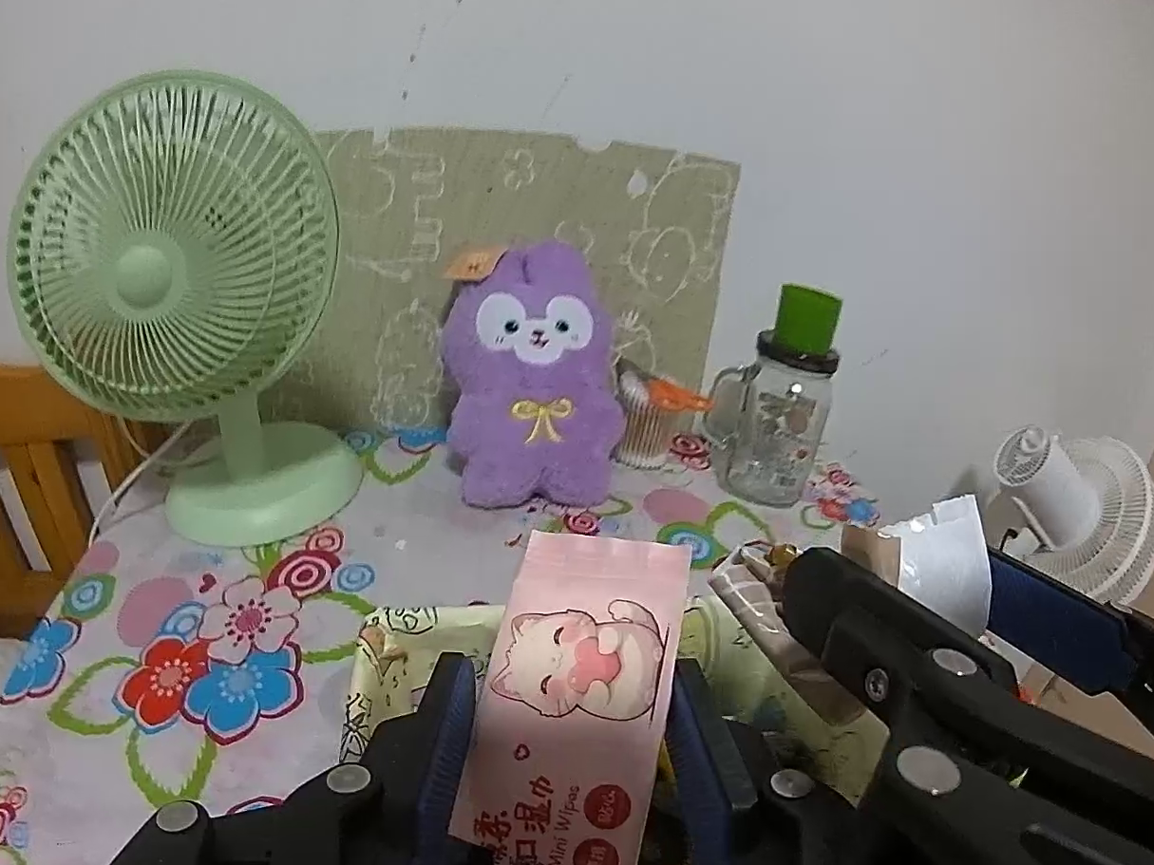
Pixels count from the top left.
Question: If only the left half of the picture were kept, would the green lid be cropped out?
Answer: yes

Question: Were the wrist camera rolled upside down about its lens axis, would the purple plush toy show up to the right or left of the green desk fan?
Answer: left

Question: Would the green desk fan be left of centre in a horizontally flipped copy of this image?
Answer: no

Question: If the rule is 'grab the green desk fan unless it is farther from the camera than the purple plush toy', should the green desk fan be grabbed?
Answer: yes

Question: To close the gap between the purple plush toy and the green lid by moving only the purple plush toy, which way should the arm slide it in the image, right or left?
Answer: right

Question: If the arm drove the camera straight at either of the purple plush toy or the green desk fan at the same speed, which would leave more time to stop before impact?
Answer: the purple plush toy

